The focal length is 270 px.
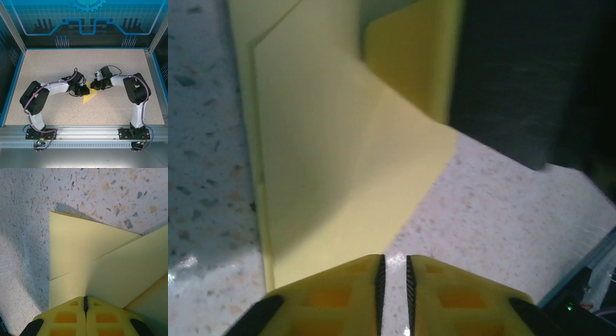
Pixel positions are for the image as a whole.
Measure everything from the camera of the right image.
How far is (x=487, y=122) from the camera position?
7.5 centimetres

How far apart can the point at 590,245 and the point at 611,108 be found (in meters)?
0.431

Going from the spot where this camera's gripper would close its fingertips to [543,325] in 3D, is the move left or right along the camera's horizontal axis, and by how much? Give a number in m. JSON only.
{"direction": "right", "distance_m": 0.028}

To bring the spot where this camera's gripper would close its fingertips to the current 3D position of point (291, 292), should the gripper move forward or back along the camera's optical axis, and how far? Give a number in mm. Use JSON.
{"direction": "back", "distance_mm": 28}

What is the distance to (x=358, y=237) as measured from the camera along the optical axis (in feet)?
0.408

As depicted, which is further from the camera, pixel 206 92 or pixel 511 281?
pixel 511 281

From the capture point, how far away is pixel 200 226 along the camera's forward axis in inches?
3.31

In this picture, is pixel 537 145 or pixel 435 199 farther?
pixel 435 199

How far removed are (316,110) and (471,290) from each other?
73mm

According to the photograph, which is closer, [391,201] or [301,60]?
[301,60]

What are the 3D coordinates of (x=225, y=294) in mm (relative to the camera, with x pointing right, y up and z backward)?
(-59, -45, -96)

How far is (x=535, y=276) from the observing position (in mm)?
294

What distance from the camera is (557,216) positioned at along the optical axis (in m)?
0.277

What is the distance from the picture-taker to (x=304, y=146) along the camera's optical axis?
9.6cm

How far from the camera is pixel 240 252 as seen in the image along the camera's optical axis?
0.308 ft

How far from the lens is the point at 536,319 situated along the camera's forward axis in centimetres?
5.5

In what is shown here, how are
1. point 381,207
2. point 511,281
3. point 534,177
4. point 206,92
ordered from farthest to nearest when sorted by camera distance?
point 511,281
point 534,177
point 381,207
point 206,92

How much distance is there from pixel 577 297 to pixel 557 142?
1.539 ft

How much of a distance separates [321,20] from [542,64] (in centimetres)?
6.6

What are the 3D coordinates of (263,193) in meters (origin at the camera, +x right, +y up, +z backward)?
(-0.044, -0.009, -0.093)

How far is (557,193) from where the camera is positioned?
0.258 meters

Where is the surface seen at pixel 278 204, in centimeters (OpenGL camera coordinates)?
(-4.0, -1.3, -9.7)

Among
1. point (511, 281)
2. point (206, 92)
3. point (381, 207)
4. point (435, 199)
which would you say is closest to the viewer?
point (206, 92)

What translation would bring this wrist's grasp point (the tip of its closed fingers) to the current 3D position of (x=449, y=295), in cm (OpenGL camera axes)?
(1.4, 0.1, 2.3)

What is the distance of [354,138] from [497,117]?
0.055m

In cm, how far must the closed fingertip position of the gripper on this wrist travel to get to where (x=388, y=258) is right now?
5.0

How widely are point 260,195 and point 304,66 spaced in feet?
0.149
